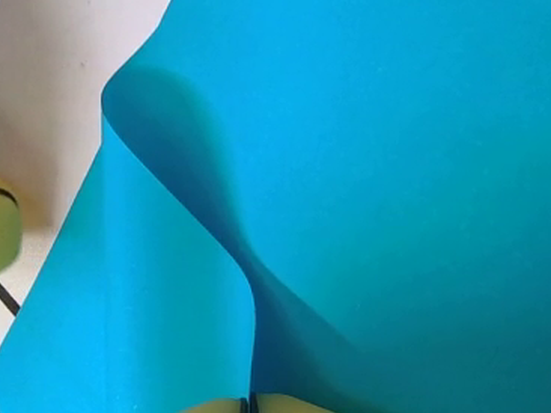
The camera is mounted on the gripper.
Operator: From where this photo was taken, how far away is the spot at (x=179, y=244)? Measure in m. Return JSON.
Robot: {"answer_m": 0.105}
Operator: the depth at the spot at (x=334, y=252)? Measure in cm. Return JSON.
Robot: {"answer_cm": 8.8}
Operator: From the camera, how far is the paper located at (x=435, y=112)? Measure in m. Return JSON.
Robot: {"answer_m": 0.079}
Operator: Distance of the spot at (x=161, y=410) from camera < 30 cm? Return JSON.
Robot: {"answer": true}
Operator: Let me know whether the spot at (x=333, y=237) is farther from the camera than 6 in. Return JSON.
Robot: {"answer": false}
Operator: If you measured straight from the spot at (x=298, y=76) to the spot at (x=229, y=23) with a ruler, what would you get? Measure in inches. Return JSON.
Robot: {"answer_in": 0.7}
